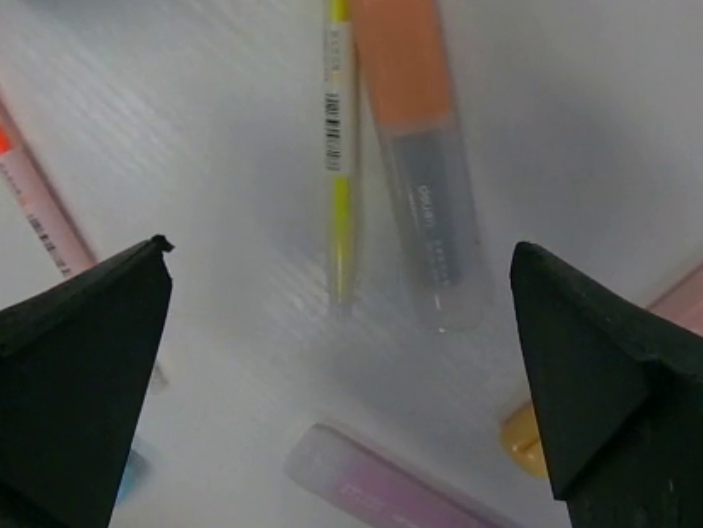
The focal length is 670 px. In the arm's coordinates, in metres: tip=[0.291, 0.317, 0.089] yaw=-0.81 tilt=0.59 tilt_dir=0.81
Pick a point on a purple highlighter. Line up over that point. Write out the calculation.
Purple highlighter: at (434, 518)
Going straight down, the gripper lands at: (354, 170)
Error right in the picture ≈ 0.032 m
Error up in the picture ≈ -0.137 m
Picture right, in the arm's axes = (cos(yaw), sin(yaw)) = (cos(-0.81), sin(-0.81)) = (0.689, -0.724)
Picture up, in the arm's axes = (-sin(yaw), cos(yaw)) = (0.724, 0.689)
Move = error right × picture right + error up × picture up = 0.032 × (0.689, -0.724) + (-0.137) × (0.724, 0.689) = (-0.077, -0.118) m
Target = tip + move = (0.291, 0.317) + (-0.077, -0.118) = (0.214, 0.199) m
Length of the move = √((-0.077)² + (-0.118)²) = 0.141 m
Lined up to begin with (within 0.02 m)? 0.141 ≥ 0.02, so no
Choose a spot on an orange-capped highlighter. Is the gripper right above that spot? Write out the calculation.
Orange-capped highlighter: at (414, 143)
Going straight down, the gripper lands at: (354, 170)
Error right in the picture ≈ 0.020 m
Error up in the picture ≈ 0.012 m
Picture right, in the arm's axes = (cos(yaw), sin(yaw)) = (cos(-0.81), sin(-0.81)) = (0.689, -0.724)
Picture up, in the arm's axes = (-sin(yaw), cos(yaw)) = (0.724, 0.689)
Move = error right × picture right + error up × picture up = 0.020 × (0.689, -0.724) + 0.012 × (0.724, 0.689) = (0.022, -0.006) m
Target = tip + move = (0.291, 0.317) + (0.022, -0.006) = (0.313, 0.311) m
Length of the move = √(0.022² + (-0.006)²) = 0.023 m
Lined up (within 0.02 m)? 0.023 ≥ 0.02, so no
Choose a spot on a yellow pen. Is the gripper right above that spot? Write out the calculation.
Yellow pen: at (341, 109)
Going straight down, the gripper lands at: (354, 170)
Error right in the picture ≈ -0.003 m
Error up in the picture ≈ 0.020 m
Picture right, in the arm's axes = (cos(yaw), sin(yaw)) = (cos(-0.81), sin(-0.81)) = (0.689, -0.724)
Picture up, in the arm's axes = (-sin(yaw), cos(yaw)) = (0.724, 0.689)
Move = error right × picture right + error up × picture up = -0.003 × (0.689, -0.724) + 0.020 × (0.724, 0.689) = (0.012, 0.016) m
Target = tip + move = (0.291, 0.317) + (0.012, 0.016) = (0.303, 0.333) m
Length of the move = √(0.012² + 0.016²) = 0.02000 m
Lined up (within 0.02 m)? 0.02000 ≥ 0.02, so no
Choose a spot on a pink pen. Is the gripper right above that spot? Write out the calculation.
Pink pen: at (17, 169)
Going straight down, the gripper lands at: (354, 170)
Error right in the picture ≈ -0.109 m
Error up in the picture ≈ 0.000 m
Picture right, in the arm's axes = (cos(yaw), sin(yaw)) = (cos(-0.81), sin(-0.81)) = (0.689, -0.724)
Picture up, in the arm's axes = (-sin(yaw), cos(yaw)) = (0.724, 0.689)
Move = error right × picture right + error up × picture up = -0.109 × (0.689, -0.724) + 0.000 × (0.724, 0.689) = (-0.075, 0.079) m
Target = tip + move = (0.291, 0.317) + (-0.075, 0.079) = (0.216, 0.396) m
Length of the move = √((-0.075)² + 0.079²) = 0.109 m
Lined up (within 0.02 m)? 0.109 ≥ 0.02, so no
